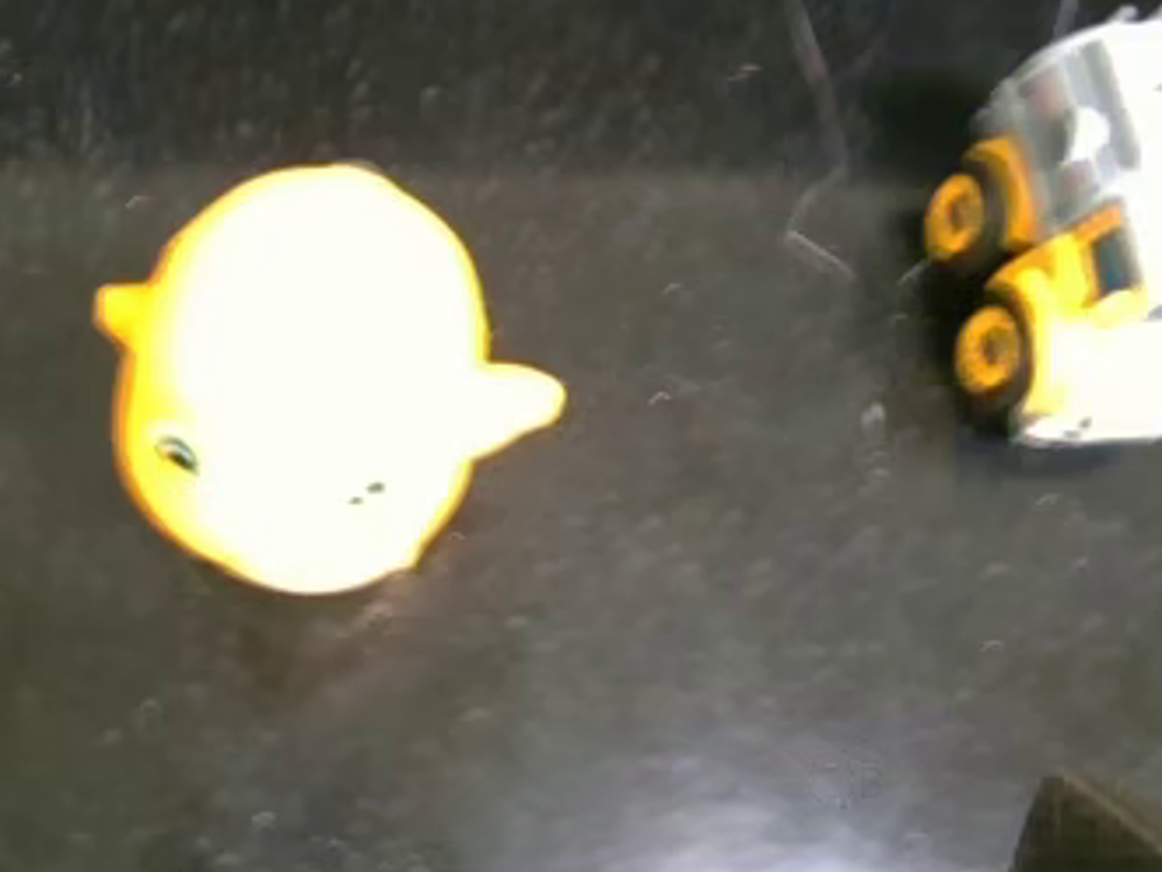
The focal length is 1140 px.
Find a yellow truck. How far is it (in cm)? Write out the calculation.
Location: (1097, 215)
Opposite edges: (1055, 45), (1153, 439)
Size in the image = sqrt((1153 - 1055)^2 + (439 - 45)^2) = 406 px
True size: about 10.9 cm
Depth = focal length * true size / size in the image = 1140 * 10.9 / 406 = 30.6 cm
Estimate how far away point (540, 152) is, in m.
0.341
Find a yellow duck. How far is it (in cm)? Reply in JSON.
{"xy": [313, 397], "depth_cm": 17.9}
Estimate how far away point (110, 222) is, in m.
0.321
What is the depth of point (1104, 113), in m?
0.284
